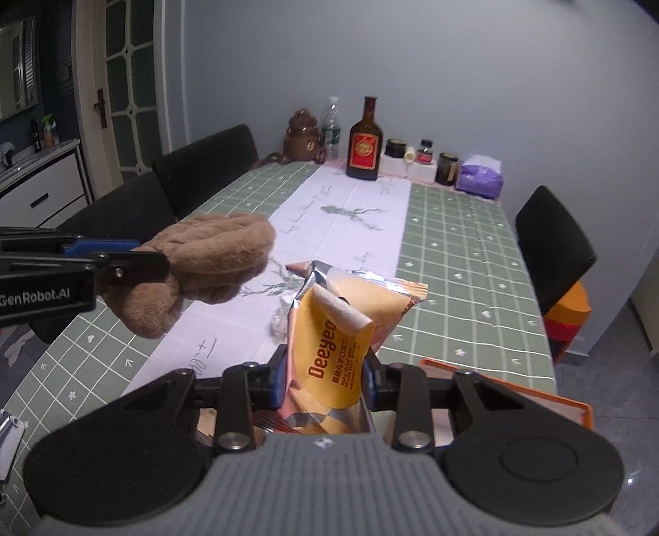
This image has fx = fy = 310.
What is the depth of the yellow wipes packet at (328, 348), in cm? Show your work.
Actual size ≈ 4.7 cm
Edges: (318, 401), (339, 298)
Apparent size = √((339 − 318)² + (401 − 298)²) = 105 px
Depth = focal length × actual size ÷ apparent size = 310 × 4.7 ÷ 105 = 13.9 cm
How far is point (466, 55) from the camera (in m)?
0.69
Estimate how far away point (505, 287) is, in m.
0.53
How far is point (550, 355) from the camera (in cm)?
40.3
